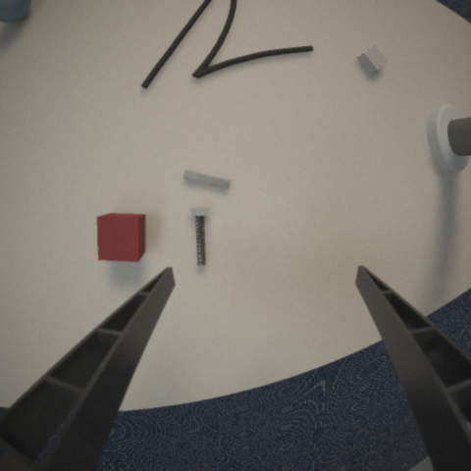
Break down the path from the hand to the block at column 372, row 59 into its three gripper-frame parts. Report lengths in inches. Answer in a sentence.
For the jaws to reach the block at column 372, row 59, they need to travel 4.4 inches to the right, 6.2 inches up and 6.2 inches forward.
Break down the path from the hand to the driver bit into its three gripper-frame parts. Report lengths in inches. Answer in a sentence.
For the jaws to reach the driver bit, they need to travel 1.8 inches to the left, 1.2 inches up and 3.6 inches forward.
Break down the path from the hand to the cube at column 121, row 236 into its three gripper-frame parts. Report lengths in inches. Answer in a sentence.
For the jaws to reach the cube at column 121, row 236, they need to travel 3.9 inches to the left, 0.1 inches up and 1.7 inches forward.
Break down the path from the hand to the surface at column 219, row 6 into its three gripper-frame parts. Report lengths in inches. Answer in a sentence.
For the jaws to reach the surface at column 219, row 6, they need to travel 1.7 inches to the left, 7.8 inches up and 5.3 inches forward.
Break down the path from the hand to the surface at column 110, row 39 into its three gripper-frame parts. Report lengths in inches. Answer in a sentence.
For the jaws to reach the surface at column 110, row 39, they need to travel 5.4 inches to the left, 6.5 inches up and 4.0 inches forward.
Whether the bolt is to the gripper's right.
no
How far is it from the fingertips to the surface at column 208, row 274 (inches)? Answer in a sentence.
Measured at the fingertips, my distance to the surface at column 208, row 274 is 4.2 inches.
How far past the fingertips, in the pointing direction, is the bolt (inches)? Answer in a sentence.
The forward distance from the fingertips along the approach axis to the bolt is 3.2 inches.
